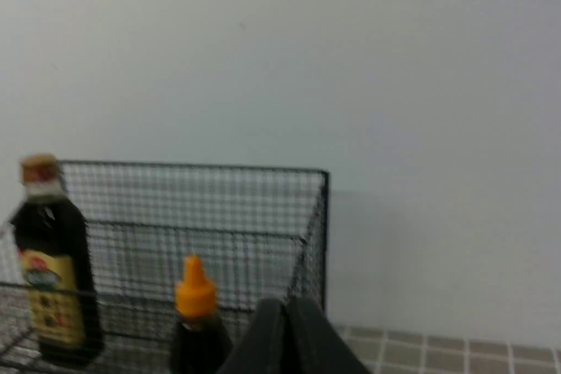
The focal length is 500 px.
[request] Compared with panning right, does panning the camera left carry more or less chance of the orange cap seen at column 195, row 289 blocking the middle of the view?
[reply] More
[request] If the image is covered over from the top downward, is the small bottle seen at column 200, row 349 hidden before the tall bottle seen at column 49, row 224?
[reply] No
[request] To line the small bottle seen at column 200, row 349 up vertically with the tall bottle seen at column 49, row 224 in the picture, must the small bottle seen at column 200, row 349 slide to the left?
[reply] Yes
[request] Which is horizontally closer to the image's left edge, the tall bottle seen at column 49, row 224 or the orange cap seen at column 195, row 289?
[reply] The tall bottle
